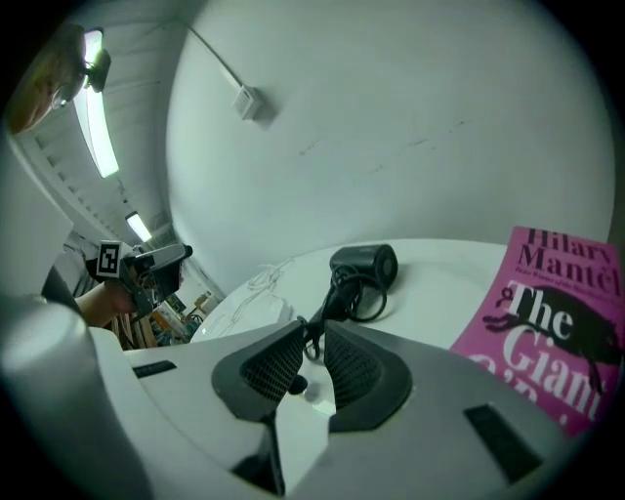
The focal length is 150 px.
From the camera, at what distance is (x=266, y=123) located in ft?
1.258

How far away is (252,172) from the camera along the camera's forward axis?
53.5cm

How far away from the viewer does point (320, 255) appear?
0.534 metres

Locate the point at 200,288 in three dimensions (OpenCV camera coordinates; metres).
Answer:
(-3.833, 1.369, 4.213)

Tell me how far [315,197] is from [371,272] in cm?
33.1

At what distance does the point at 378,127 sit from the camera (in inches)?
10.41

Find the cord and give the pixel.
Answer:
(341, 298)

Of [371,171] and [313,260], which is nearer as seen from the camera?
[371,171]

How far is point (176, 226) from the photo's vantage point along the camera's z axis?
7.225 ft

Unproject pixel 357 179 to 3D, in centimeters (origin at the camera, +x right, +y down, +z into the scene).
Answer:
(11.8, -18.5, 36.3)

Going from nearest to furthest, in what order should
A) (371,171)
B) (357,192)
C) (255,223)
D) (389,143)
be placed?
(389,143) < (371,171) < (357,192) < (255,223)

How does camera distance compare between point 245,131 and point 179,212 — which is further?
point 179,212

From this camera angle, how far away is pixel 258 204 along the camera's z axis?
0.630 meters

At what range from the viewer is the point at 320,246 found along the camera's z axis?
1.894ft

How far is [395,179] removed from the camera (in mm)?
315

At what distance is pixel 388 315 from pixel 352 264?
95 millimetres

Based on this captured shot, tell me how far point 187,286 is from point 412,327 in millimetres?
5922

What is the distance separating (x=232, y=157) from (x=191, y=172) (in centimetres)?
59.3
